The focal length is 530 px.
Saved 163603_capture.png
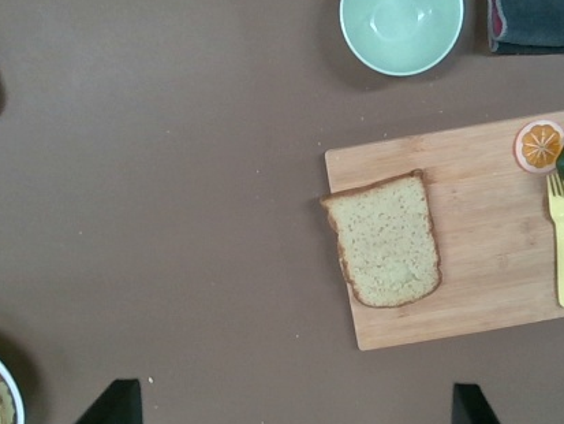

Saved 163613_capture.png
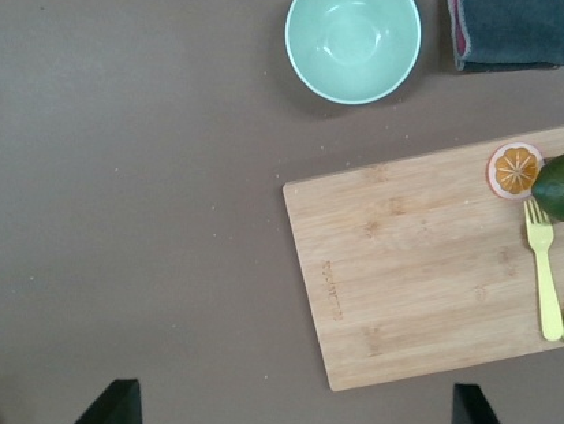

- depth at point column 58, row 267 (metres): 0.599
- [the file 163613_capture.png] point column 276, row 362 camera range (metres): 0.599
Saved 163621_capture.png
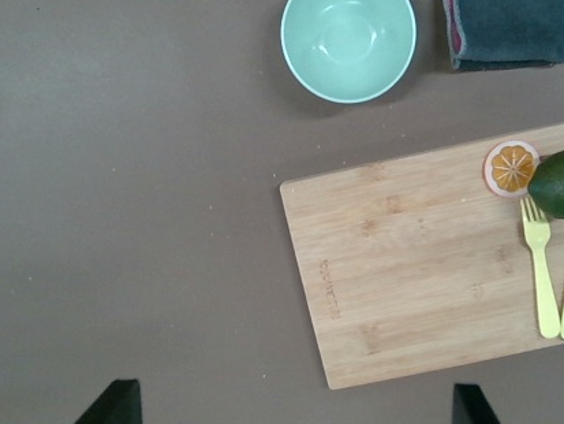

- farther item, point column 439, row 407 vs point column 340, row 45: point column 439, row 407
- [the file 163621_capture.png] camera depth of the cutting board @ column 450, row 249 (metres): 0.538
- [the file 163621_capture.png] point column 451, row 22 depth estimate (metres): 0.480
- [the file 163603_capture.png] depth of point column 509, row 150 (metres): 0.554
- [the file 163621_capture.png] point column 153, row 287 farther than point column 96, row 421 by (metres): 0.465
